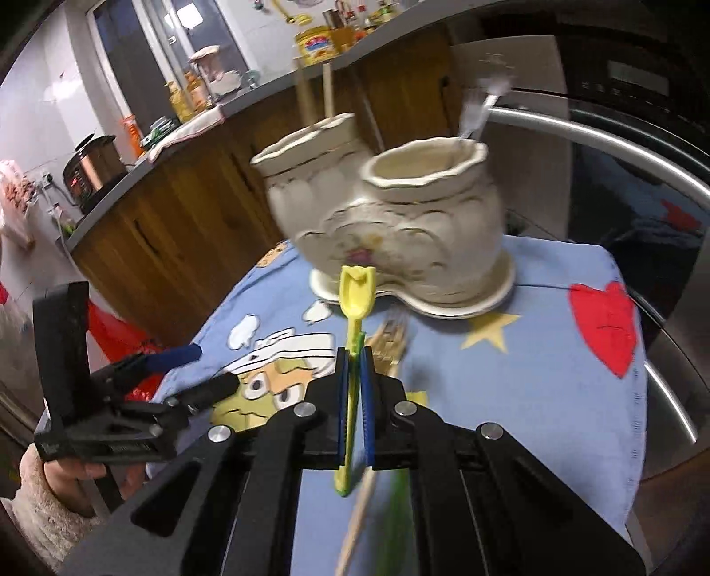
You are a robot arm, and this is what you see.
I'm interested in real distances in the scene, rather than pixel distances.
measured distance pixel (402,390) to pixel (243,328): 23 centimeters.
distance pixel (319,435) to pixel (449,439): 4 centimeters.
pixel (492,367) z distance from camera: 16 centimeters.
pixel (286,449) camera distance: 6 centimeters.
distant one of pixel (243,328), pixel (402,390): Pixel (243,328).
